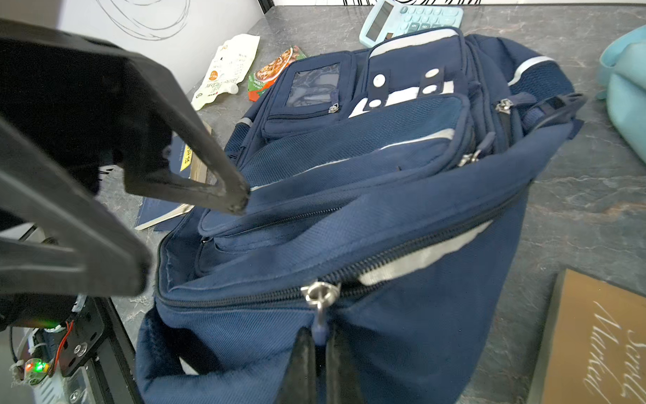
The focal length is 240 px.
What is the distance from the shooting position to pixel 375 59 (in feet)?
1.051

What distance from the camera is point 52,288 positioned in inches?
2.57

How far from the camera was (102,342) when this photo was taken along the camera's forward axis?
12.68 inches

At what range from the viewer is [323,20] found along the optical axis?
0.555 m

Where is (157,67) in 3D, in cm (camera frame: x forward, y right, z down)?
(11.4, -8.1, -6.2)

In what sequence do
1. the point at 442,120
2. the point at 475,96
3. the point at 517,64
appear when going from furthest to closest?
the point at 517,64, the point at 475,96, the point at 442,120

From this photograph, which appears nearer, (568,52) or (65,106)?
(65,106)

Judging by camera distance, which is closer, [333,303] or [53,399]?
[333,303]

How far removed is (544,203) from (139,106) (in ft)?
1.107

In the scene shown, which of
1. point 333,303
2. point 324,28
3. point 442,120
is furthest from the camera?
point 324,28

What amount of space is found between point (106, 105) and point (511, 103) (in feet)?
0.866

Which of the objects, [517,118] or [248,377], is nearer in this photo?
[248,377]

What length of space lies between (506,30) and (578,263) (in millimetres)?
337

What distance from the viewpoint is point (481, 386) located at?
0.631 ft

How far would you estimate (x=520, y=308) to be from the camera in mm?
208

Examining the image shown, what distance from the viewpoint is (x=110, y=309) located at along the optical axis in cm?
34.7

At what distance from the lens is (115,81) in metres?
0.107

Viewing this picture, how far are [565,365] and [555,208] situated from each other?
13.3 cm

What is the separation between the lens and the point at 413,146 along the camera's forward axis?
130 millimetres

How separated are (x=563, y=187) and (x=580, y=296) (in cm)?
10.6

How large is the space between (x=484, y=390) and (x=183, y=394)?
0.716 feet

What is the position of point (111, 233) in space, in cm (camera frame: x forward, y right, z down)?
(5.9, -5.4, 0.8)

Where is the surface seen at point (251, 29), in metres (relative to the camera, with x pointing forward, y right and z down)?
(0.653, -0.199, -0.450)
